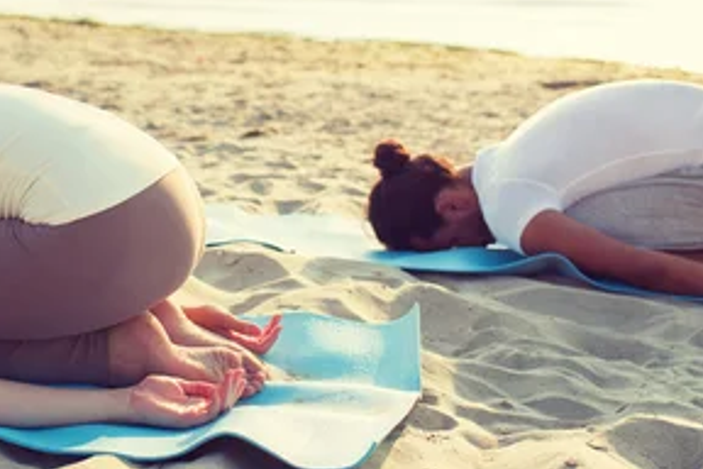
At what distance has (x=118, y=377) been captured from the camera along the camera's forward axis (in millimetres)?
3125

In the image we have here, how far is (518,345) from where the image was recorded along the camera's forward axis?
3762 mm

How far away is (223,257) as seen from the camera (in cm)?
447

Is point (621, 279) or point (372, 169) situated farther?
point (372, 169)

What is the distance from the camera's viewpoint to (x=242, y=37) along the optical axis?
42.2 feet

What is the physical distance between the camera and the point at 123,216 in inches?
116

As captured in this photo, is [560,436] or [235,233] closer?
[560,436]

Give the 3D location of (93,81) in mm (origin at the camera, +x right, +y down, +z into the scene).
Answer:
(-1805, -1069, 9288)

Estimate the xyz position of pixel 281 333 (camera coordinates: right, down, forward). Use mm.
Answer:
(-191, 270, 3691)

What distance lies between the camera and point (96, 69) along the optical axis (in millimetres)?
10021

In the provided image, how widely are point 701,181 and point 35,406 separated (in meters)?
2.36

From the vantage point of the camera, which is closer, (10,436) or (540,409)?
(10,436)

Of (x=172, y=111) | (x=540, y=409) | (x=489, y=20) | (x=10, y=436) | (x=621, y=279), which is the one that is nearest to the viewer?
(x=10, y=436)

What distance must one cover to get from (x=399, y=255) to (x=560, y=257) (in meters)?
0.59

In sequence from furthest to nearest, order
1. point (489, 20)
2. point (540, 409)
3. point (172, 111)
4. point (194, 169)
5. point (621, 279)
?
point (489, 20)
point (172, 111)
point (194, 169)
point (621, 279)
point (540, 409)

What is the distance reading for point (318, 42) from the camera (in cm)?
1259

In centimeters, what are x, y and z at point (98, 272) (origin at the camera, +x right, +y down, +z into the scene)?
(-56, 8, 294)

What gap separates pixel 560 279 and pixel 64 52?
7672 mm

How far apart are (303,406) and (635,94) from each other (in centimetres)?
181

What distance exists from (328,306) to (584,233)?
0.87m

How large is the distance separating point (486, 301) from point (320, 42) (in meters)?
8.75

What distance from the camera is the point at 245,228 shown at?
4.91 metres

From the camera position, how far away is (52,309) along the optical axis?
9.70 ft
